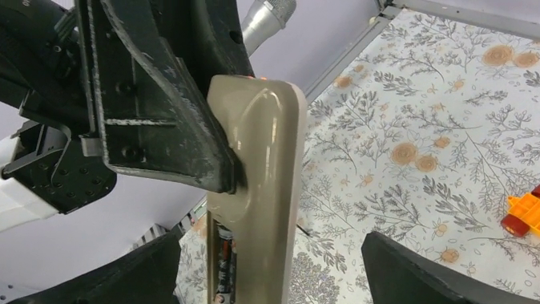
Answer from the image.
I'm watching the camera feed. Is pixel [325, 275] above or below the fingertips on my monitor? below
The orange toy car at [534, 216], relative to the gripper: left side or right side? right
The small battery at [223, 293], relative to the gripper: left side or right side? left
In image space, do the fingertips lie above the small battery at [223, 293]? yes
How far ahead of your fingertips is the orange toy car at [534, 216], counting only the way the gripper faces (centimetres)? 14.6 centimetres
